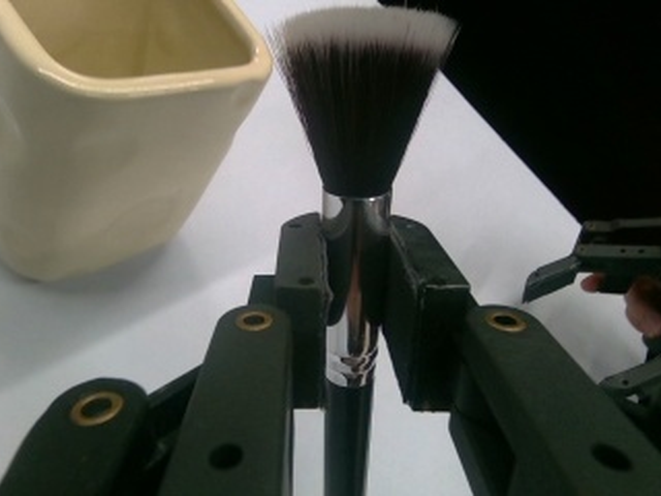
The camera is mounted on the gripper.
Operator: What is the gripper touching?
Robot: a makeup brush
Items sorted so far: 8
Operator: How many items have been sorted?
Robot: 8 items have been sorted so far.
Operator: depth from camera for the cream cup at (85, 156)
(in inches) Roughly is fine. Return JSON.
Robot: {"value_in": 5}
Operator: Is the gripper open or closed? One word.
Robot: Closed
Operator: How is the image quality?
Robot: slightly grainy and soft
